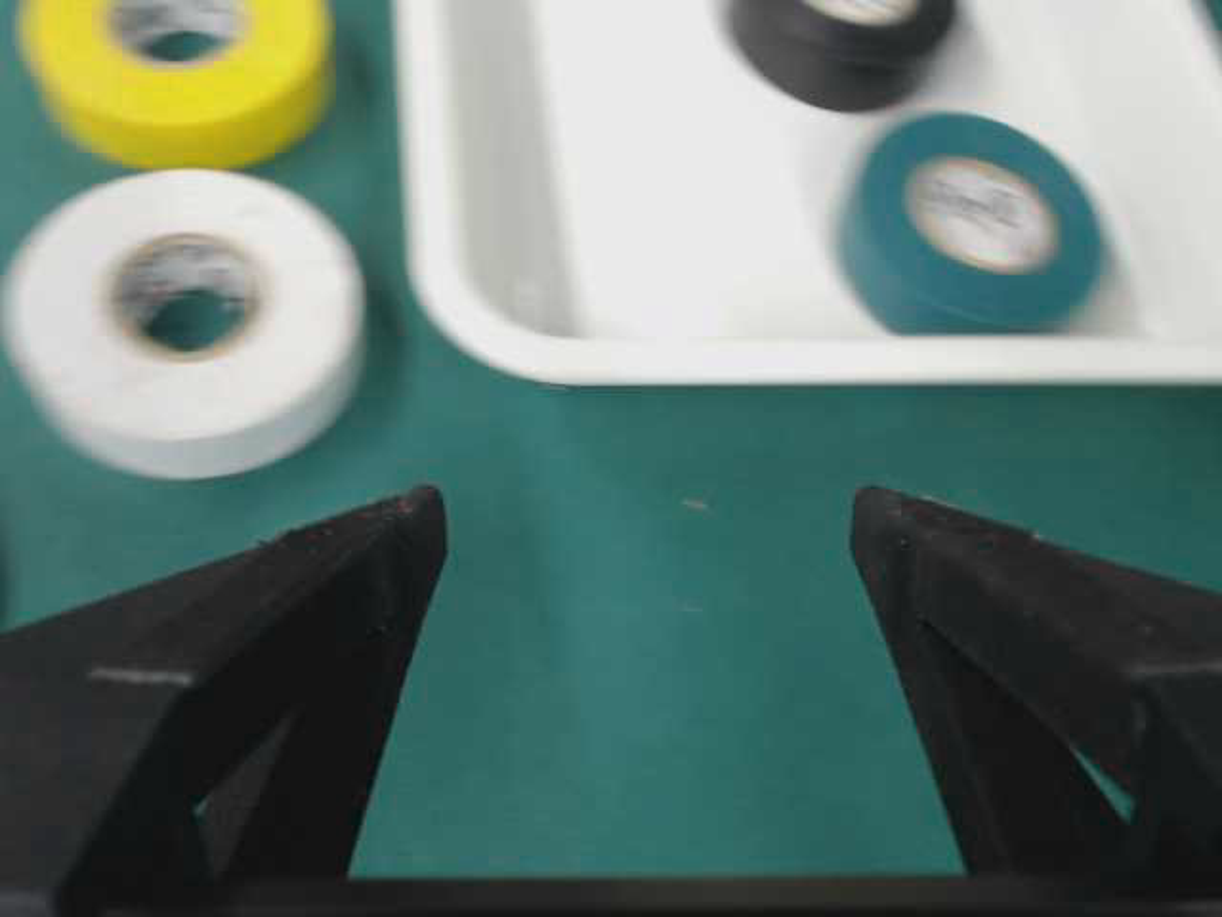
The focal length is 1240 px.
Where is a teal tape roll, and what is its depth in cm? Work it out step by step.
Location: (969, 230)
Opposite edges: (842, 224), (1098, 224)
Size in the image = 1098 - 842 = 256 px
True size ~ 7.0 cm
Depth = focal length * true size / size in the image = 1240 * 7.0 / 256 = 33.9 cm
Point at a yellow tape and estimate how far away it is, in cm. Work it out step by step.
Location: (226, 109)
Opposite edges: (41, 84), (331, 84)
Size in the image = 331 - 41 = 290 px
True size ~ 7.4 cm
Depth = focal length * true size / size in the image = 1240 * 7.4 / 290 = 31.6 cm
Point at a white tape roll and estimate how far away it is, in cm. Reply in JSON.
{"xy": [155, 405], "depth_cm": 27.4}
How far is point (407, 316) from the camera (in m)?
0.316
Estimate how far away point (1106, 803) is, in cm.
11.7
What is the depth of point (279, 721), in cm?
10.5
